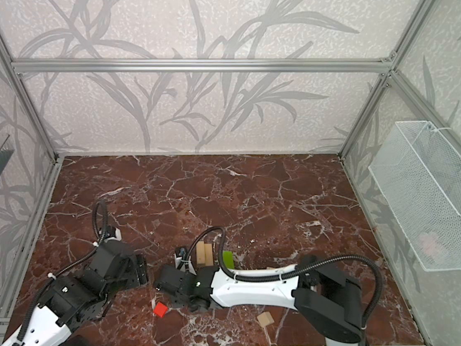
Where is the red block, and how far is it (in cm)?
(160, 309), 84.9 cm
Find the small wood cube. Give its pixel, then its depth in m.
(266, 319), 0.826 m
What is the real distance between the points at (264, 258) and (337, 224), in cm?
29.4
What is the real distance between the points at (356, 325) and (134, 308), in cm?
57.8
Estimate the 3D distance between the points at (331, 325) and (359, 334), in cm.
4.0
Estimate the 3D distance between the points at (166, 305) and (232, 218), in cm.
36.2
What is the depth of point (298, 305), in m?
0.46
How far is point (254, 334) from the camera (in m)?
0.81
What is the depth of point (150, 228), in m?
1.03
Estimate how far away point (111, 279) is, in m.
0.57
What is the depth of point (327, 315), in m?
0.46
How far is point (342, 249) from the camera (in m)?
0.97
